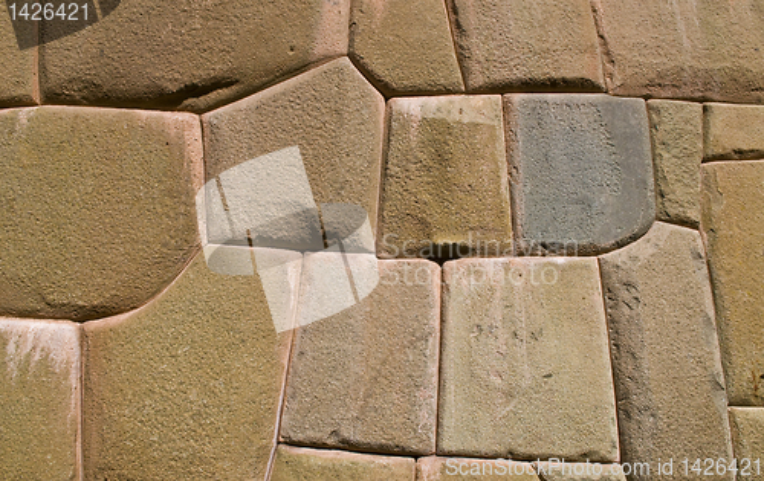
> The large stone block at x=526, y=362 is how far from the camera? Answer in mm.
Roughly 1064 millimetres.
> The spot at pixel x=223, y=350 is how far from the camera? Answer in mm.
Roughly 1069 millimetres.
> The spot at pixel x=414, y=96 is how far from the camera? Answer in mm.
Roughly 1108 millimetres.
